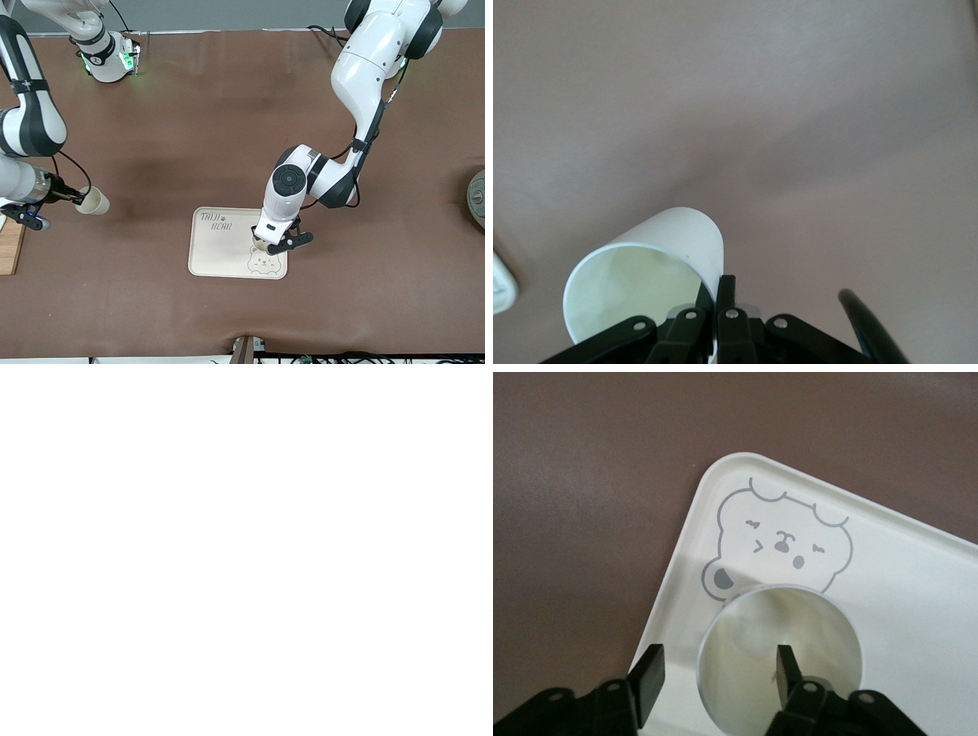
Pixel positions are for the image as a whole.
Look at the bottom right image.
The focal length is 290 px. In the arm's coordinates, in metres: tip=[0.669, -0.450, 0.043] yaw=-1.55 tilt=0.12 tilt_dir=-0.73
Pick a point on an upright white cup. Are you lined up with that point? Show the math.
Upright white cup: at (747, 675)
Where the gripper would land: (719, 660)
Gap right in the image ≈ 0.018 m
Gap up in the image ≈ -0.013 m
Image right, in the arm's axes = (cos(yaw), sin(yaw)) = (cos(-1.55), sin(-1.55)) = (0.021, -1.000)
Image up, in the arm's axes = (-sin(yaw), cos(yaw)) = (1.000, 0.021)
Move = gap right × image right + gap up × image up = 0.018 × (0.021, -1.000) + (-0.013) × (1.000, 0.021) = (-0.013, -0.018) m
Goal = tip + move = (0.669, -0.450) + (-0.013, -0.018) = (0.656, -0.468) m
Distance to move = √((-0.013)² + (-0.018)²) = 0.022 m
Lined up (within 0.02 m)? 0.022 ≥ 0.02, so no
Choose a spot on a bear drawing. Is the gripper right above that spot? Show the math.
Bear drawing: at (781, 542)
Where the gripper would land: (719, 660)
Gap right in the image ≈ 0.047 m
Gap up in the image ≈ 0.072 m
Image right, in the arm's axes = (cos(yaw), sin(yaw)) = (cos(-1.55), sin(-1.55)) = (0.021, -1.000)
Image up, in the arm's axes = (-sin(yaw), cos(yaw)) = (1.000, 0.021)
Move = gap right × image right + gap up × image up = 0.047 × (0.021, -1.000) + 0.072 × (1.000, 0.021) = (0.073, -0.045) m
Goal = tip + move = (0.669, -0.450) + (0.073, -0.045) = (0.742, -0.495) m
Distance to move = √(0.073² + (-0.045)²) = 0.086 m
Lined up (within 0.02 m)? 0.086 ≥ 0.02, so no
